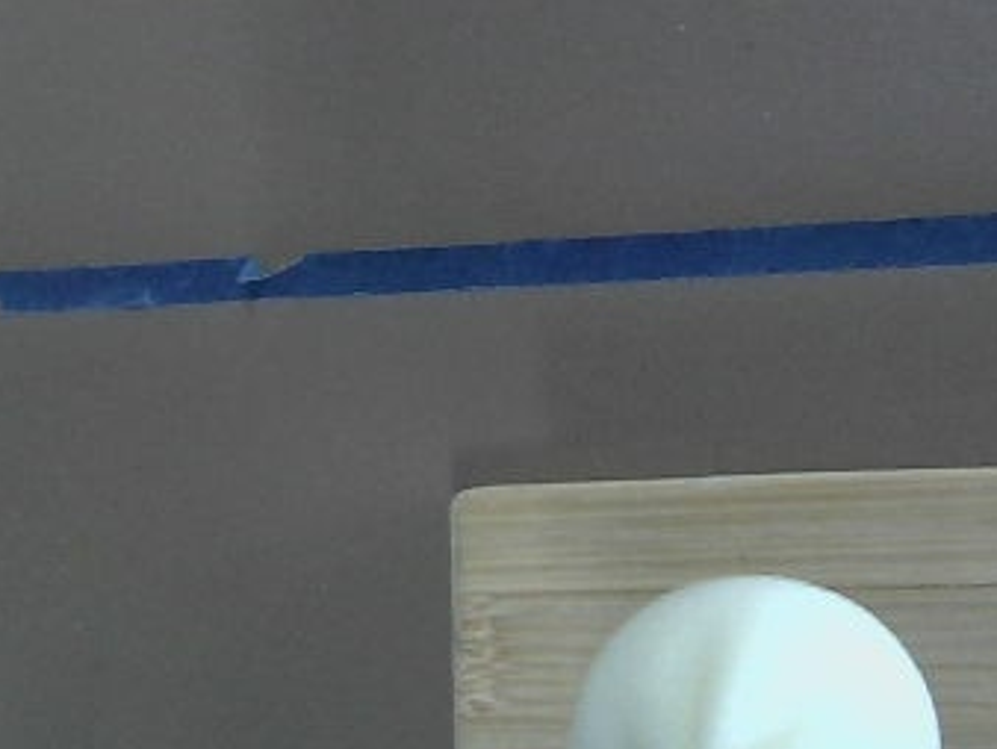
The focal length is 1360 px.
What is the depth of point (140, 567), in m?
0.301
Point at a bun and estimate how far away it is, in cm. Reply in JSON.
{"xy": [756, 729], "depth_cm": 13.9}
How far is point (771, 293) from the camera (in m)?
0.281
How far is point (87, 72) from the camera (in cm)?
32.0
